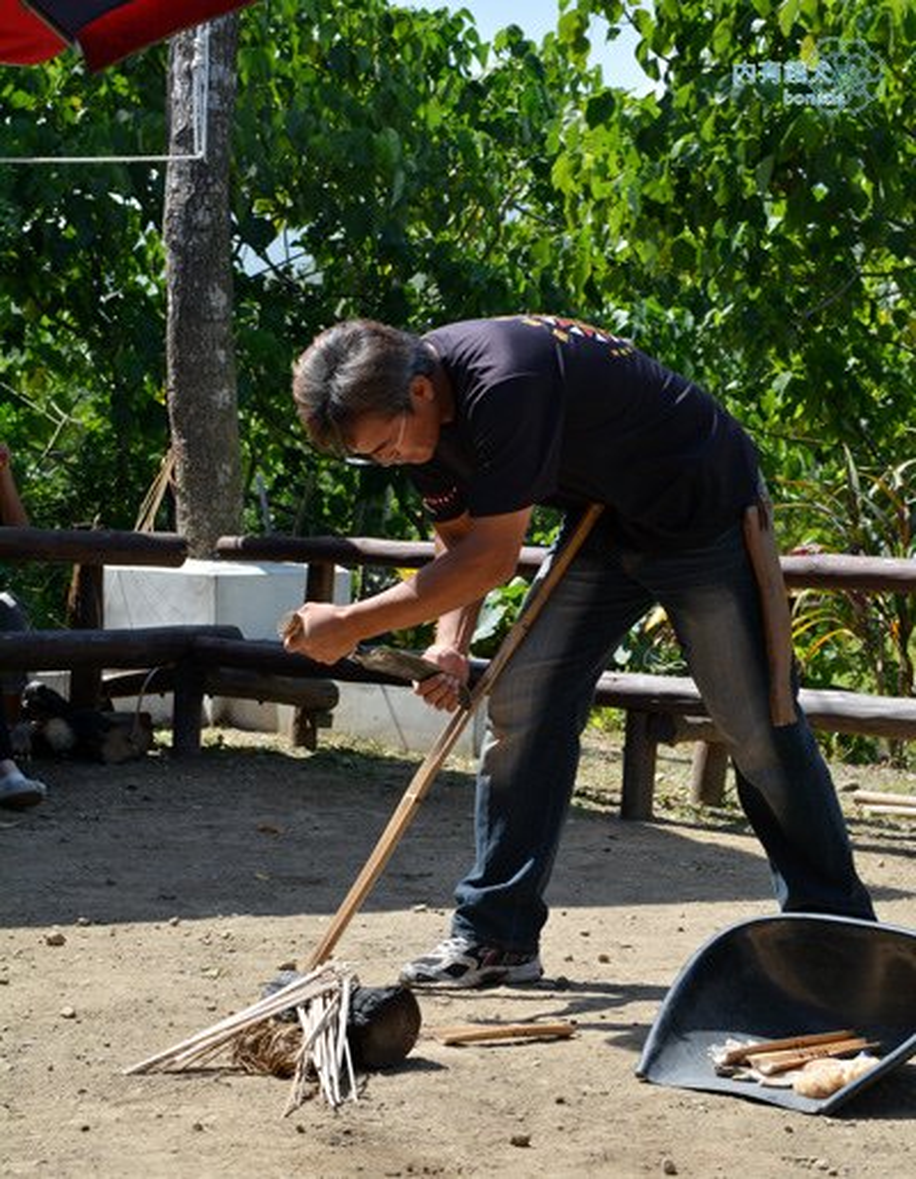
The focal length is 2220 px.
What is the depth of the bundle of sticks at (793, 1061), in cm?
462.1
